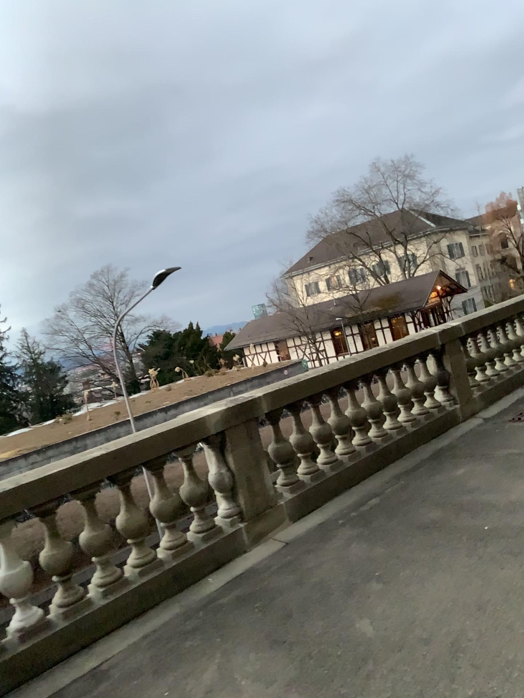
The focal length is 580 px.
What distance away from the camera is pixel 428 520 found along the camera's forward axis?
12.7ft

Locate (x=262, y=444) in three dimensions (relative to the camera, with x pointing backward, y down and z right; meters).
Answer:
(-4.60, 0.82, 0.01)

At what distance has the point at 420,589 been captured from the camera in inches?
119

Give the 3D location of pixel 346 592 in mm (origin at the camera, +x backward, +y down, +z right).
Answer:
(-3209, 1391, 477)

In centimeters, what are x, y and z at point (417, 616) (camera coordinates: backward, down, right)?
(-278, 132, 75)

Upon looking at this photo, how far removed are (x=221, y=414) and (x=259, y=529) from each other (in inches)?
36.8

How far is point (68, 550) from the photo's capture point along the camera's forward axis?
3.50 m

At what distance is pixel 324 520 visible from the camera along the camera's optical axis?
4.44 meters

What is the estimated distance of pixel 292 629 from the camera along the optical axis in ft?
9.73

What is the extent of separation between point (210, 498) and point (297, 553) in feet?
2.45

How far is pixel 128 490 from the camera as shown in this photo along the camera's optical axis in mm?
3760

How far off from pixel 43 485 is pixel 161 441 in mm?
851

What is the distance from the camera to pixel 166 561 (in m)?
3.87

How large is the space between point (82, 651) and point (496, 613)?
7.48 ft

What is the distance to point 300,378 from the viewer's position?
4910mm

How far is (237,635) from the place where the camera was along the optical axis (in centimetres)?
307
